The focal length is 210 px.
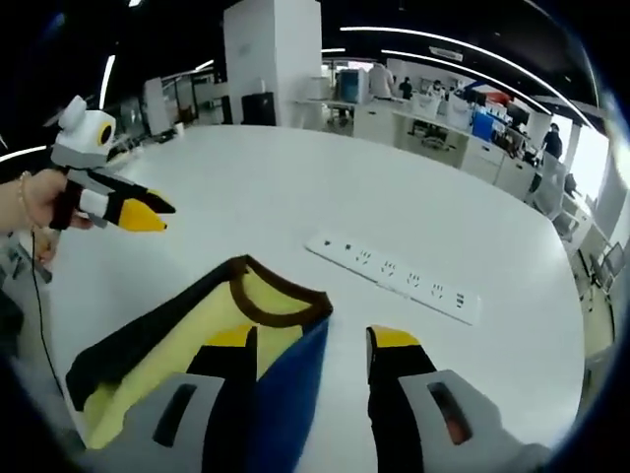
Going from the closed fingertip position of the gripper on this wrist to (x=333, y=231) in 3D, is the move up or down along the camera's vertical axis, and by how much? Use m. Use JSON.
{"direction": "up", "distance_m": 0.067}

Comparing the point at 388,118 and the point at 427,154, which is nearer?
the point at 388,118

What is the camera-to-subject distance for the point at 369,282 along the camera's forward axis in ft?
0.92

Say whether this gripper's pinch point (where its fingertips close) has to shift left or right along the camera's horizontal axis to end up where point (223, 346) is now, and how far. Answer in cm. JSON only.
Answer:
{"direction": "left", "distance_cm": 5.1}

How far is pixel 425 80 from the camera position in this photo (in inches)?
149.67

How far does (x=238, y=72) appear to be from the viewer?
2.12 meters

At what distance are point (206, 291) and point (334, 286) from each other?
176mm

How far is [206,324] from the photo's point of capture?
0.22 meters

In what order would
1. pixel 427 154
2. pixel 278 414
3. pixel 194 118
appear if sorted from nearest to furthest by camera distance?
pixel 278 414
pixel 427 154
pixel 194 118

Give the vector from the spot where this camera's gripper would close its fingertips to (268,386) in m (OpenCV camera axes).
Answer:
(-0.055, 0.095, 0.041)

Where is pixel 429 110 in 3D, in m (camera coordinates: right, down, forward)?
(1.106, -1.183, 1.454)

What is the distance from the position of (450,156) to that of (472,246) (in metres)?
3.63

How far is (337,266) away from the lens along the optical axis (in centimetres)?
30.3

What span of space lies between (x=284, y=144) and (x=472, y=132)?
188.4 cm

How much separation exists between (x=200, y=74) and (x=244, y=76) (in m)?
3.50

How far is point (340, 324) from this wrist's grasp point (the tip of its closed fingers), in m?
0.12

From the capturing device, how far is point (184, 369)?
0.565 ft

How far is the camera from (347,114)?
11.730 ft

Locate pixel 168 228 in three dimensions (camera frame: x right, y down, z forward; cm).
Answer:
(-30.9, -2.1, 37.9)

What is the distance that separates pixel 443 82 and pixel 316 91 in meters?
4.29

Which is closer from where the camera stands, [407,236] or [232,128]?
[407,236]

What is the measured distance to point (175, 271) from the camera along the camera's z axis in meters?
0.29

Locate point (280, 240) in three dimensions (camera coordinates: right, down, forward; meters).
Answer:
(-0.052, 0.005, 0.344)

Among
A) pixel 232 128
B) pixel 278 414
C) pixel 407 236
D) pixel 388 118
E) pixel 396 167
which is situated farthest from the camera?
pixel 388 118

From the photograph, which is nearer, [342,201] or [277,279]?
[277,279]

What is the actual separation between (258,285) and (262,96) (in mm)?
2527

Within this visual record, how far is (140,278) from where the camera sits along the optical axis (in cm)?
28.0
